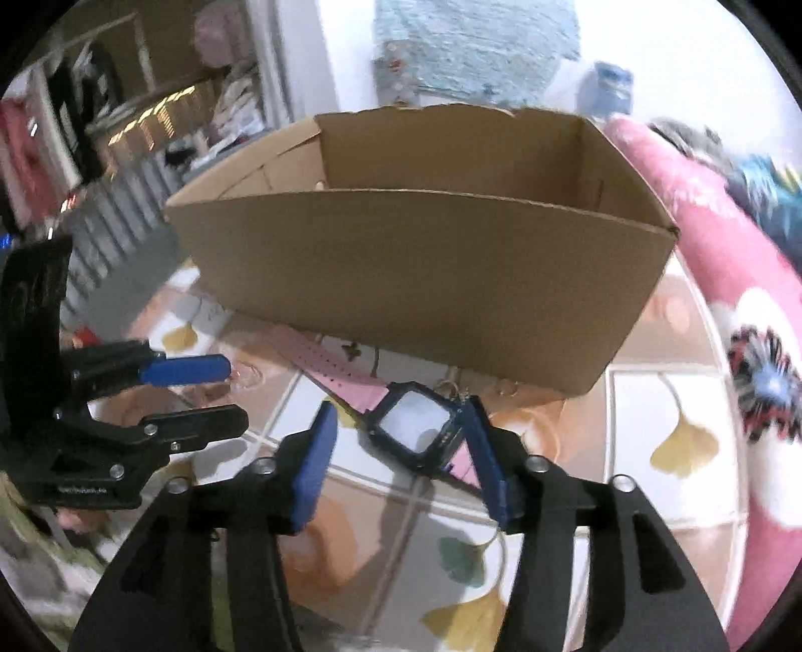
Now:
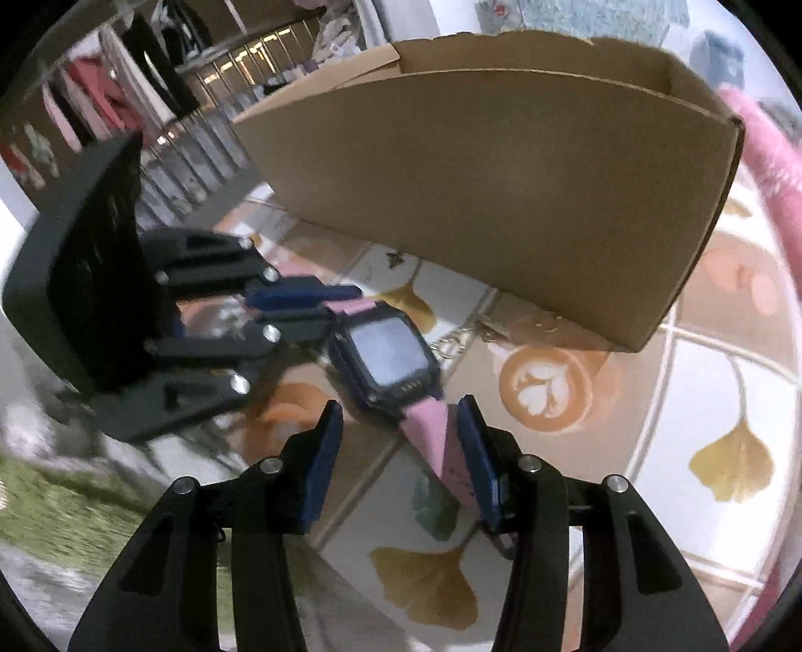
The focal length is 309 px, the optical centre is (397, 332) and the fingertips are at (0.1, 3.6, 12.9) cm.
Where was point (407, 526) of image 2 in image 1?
[446, 584]
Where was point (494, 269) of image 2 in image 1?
[450, 350]
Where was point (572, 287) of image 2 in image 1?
[528, 357]
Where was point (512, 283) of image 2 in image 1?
[469, 359]
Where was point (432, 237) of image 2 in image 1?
[384, 326]
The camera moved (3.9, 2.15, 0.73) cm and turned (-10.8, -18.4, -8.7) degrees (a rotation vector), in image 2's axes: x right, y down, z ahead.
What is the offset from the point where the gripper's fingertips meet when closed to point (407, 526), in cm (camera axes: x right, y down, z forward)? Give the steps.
Match in image 1: (446, 584)
Lens distortion: large, but it has little effect on this depth
Corrected for the turn = (446, 584) rotated by (10.8, 18.4, 8.7) degrees = (508, 526)
Disparity in x = 508 - 407 = 101 px
Pixels from centre = 508 - 397 = 111 px
Depth = (focal length × move right - pixels from centre × move ahead) / disparity = (309 × 3.9 - 111 × 0.73) / 101 = (1205.1 - 81.03) / 101 = 1124.07 / 101 = 11.1 cm
Right of the camera ≈ 0.4 cm
Down from the camera ≈ 8.1 cm
From the fingertips = (right, down, depth) - fingertips = (0.4, 8.1, 11.1) - (0.1, 3.6, 12.9) = (0.3, 4.5, -1.8) cm
Between the fingers? no
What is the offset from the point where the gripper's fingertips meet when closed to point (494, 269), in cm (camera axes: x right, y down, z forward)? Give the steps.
Match in image 1: (450, 350)
Lens distortion: small
Corrected for the turn = (450, 350) rotated by (10.8, 18.4, 8.7) degrees = (563, 307)
Disparity in x = 563 - 494 = 69 px
Pixels from centre = 563 - 397 = 166 px
Depth = (focal length × move right - pixels from centre × move ahead) / disparity = (309 × 3.9 - 166 × 0.73) / 69 = (1205.1 - 121.18) / 69 = 1083.92 / 69 = 15.7 cm
Right of the camera ≈ 5.2 cm
Down from the camera ≈ -3.4 cm
From the fingertips = (right, down, depth) - fingertips = (5.2, -3.4, 15.7) - (0.1, 3.6, 12.9) = (5.1, -7.0, 2.8) cm
Between the fingers? no
